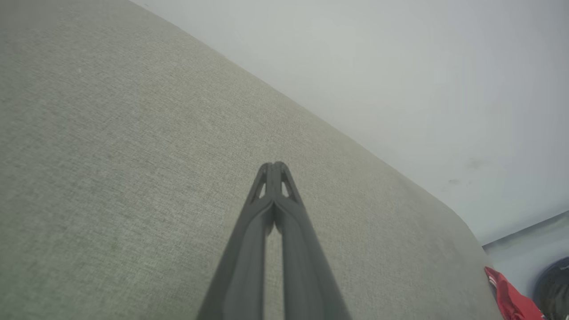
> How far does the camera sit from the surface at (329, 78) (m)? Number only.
0.609
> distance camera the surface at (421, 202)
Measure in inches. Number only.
18.2
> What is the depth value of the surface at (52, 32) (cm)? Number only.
22.1
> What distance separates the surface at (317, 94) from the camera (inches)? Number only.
25.1
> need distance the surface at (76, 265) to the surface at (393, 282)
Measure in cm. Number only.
30.1
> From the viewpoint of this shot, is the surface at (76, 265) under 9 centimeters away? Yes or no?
No
